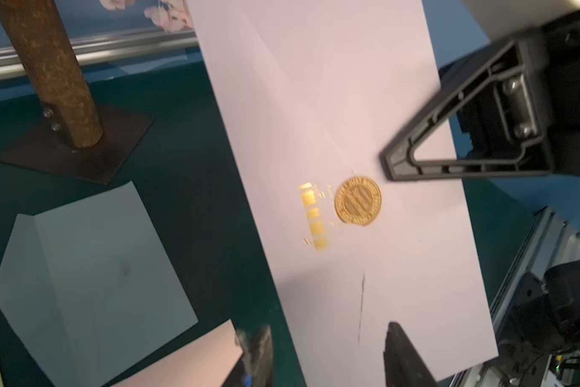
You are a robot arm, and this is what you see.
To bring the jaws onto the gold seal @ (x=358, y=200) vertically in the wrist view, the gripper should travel 0.014 m up.
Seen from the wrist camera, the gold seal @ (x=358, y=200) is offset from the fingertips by 0.014 m to the right.
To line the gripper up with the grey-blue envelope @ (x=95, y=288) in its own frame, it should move 0.265 m to the left and 0.171 m down.
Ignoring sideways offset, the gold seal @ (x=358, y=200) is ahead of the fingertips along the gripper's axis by 0.051 m.
